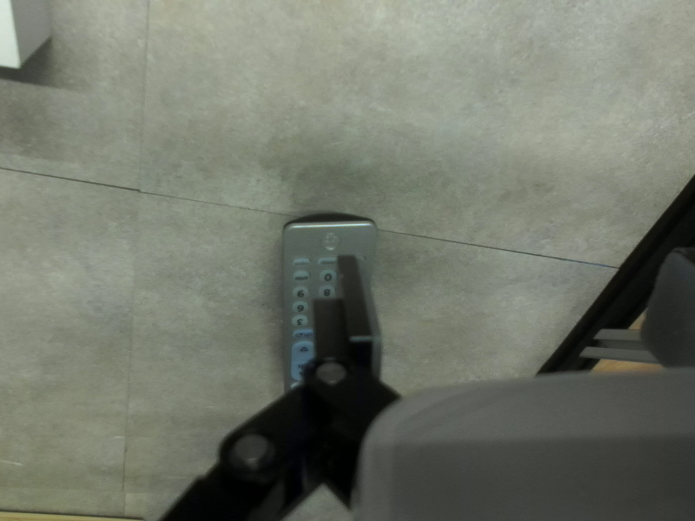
How far off is the surface at (202,361) from whoever took this picture? [centimeters] Digits only. 35.4
Depth reading at the grey remote near (331,236)? [centimeters] Digits only. 26.6
Tell me the distance from the camera to the surface at (52,452). [centimeters] Digits only. 40.5
From where this photo was taken, how far away is the surface at (677,57)? [centimeters] Digits only. 25.8
what is distance of the surface at (562,438) to the camera
[centimeters] Digits only. 7.4
